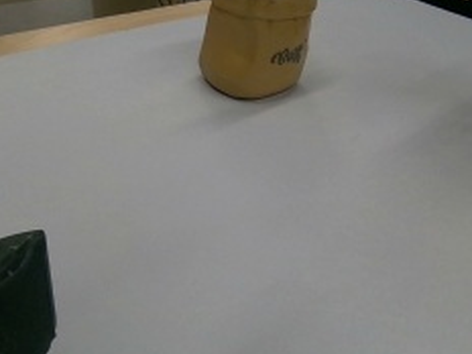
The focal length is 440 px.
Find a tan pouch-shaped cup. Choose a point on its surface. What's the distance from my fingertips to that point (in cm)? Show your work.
Where the fingertips would meet: pixel (257, 247), depth ≈ 11.4 cm
Tan pouch-shaped cup: pixel (257, 29), depth ≈ 30.0 cm
Forward = object depth − fingertip depth = 30.0 − 11.4 = 18.6 cm
Right of the fingertips ≈ 1.6 cm
Down from the fingertips ≈ -13.6 cm
Straight-line distance = √(forward² + right² + down²) = √(18.6² + 1.6² + (-13.6)²) = 23.1 cm
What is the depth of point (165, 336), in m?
0.18
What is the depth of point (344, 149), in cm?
29.9
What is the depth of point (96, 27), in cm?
47.4
